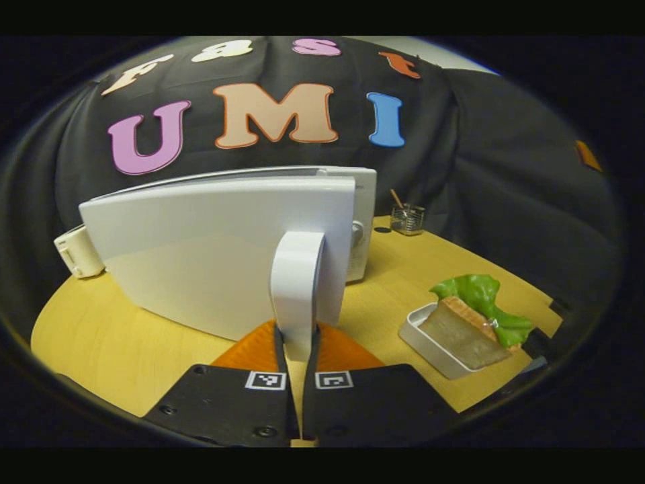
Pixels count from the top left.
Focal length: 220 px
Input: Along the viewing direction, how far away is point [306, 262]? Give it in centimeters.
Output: 9.8
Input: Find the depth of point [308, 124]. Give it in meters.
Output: 0.535
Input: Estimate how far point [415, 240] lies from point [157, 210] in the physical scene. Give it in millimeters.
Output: 577
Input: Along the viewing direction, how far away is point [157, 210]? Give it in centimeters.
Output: 12.2
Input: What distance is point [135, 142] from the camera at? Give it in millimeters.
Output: 376
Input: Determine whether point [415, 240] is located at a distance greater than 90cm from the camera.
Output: No.
